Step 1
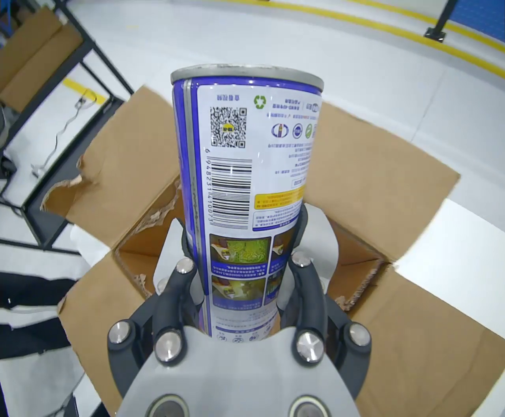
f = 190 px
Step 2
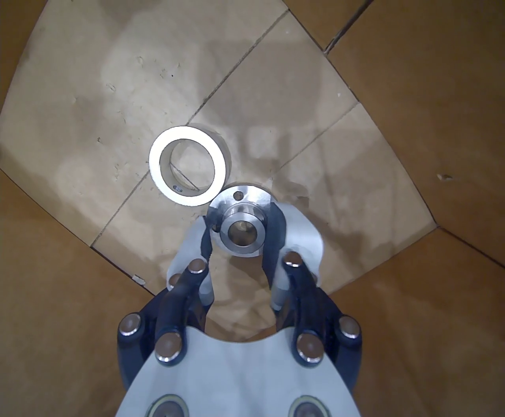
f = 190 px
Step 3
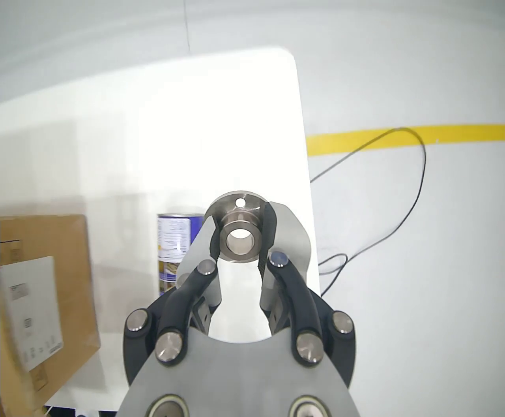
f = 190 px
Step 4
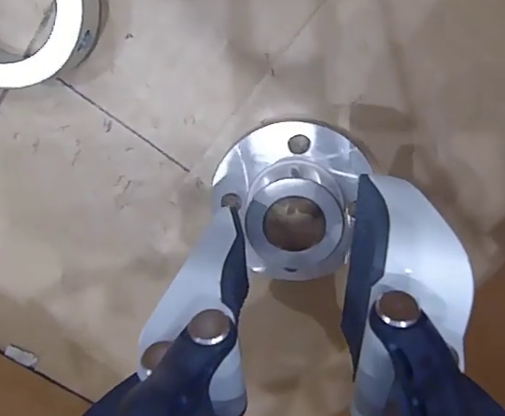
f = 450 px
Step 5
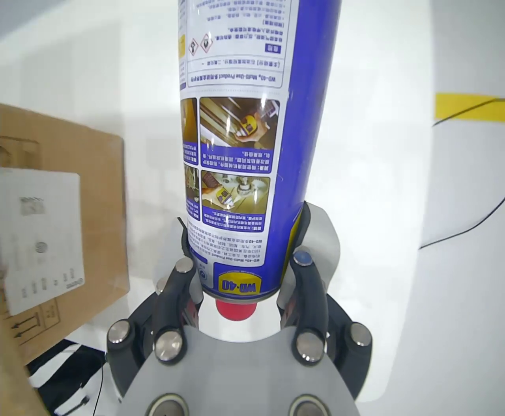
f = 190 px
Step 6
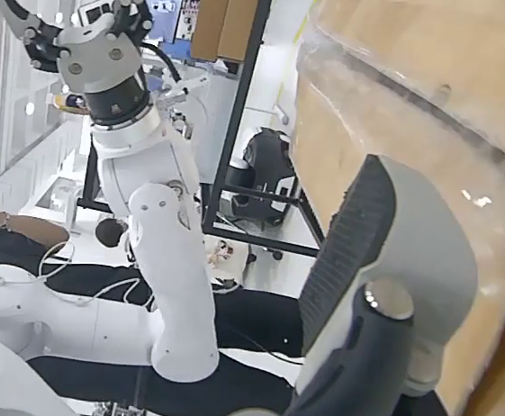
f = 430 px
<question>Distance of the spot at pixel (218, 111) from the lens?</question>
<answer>106.1 centimetres</answer>
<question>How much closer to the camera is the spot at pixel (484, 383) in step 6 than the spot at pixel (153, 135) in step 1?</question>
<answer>12.6 centimetres</answer>
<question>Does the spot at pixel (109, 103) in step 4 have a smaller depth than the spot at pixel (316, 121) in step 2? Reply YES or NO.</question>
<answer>NO</answer>
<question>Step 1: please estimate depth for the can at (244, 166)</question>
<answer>7.1 centimetres</answer>
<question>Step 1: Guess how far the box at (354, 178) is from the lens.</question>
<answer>24.4 centimetres</answer>
